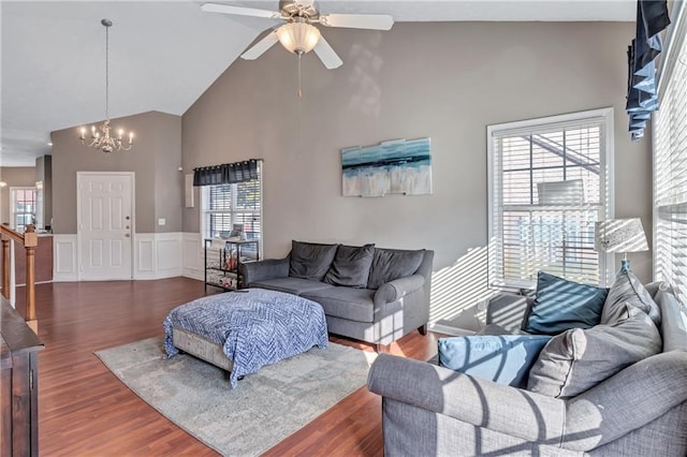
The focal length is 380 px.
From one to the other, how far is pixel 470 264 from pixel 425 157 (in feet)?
4.04

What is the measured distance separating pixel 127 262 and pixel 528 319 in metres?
7.04

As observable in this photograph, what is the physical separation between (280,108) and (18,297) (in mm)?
4700

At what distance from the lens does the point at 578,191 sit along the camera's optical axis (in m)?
3.33

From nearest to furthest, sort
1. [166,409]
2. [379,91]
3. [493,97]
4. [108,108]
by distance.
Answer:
[166,409] < [493,97] < [379,91] < [108,108]

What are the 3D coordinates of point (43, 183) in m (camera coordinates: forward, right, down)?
(9.07, -7.12, -1.06)

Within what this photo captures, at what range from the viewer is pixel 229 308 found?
3.12 meters

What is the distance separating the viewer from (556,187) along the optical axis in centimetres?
343

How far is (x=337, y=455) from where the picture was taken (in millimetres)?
2037

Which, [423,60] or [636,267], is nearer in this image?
[636,267]

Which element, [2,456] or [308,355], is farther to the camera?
[308,355]

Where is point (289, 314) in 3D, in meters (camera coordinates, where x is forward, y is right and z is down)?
(3.20, -0.45, 0.72)

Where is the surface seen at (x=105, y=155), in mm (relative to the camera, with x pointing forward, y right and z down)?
(7188, -4473, -1383)

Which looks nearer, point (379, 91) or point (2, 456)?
point (2, 456)

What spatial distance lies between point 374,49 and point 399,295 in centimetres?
292

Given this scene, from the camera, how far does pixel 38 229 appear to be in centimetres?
995

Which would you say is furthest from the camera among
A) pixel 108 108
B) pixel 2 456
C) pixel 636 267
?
pixel 108 108

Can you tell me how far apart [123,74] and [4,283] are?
3.75 metres

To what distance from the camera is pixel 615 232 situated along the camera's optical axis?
8.56 feet

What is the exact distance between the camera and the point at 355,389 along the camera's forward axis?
2758 mm

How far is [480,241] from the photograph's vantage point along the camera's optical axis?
12.6 ft

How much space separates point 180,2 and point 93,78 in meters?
2.15

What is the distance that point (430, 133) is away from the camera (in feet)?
13.5
